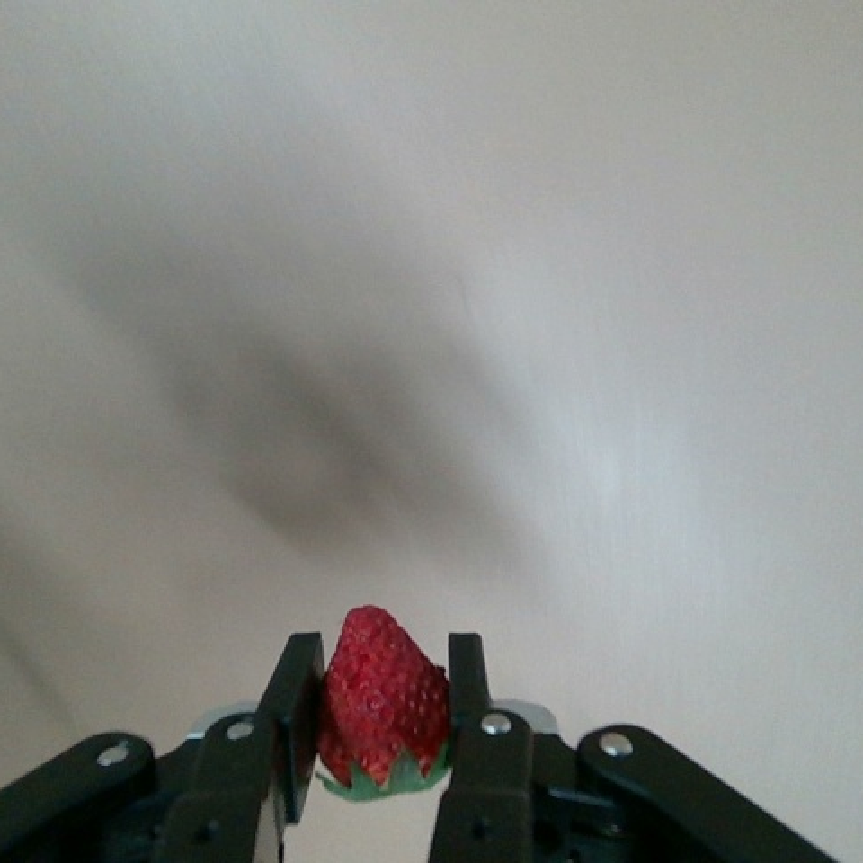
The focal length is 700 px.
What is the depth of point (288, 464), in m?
0.244
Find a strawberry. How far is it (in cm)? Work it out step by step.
Pixel: (382, 738)
Edges: (383, 610), (383, 795)
Apparent size = 795 - 610 = 185 px
Real size ≈ 3.7 cm
Distance = focal length · real size / apparent size = 700 · 3.7 / 185 = 14.0 cm
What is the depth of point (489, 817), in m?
0.091
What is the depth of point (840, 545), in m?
0.239
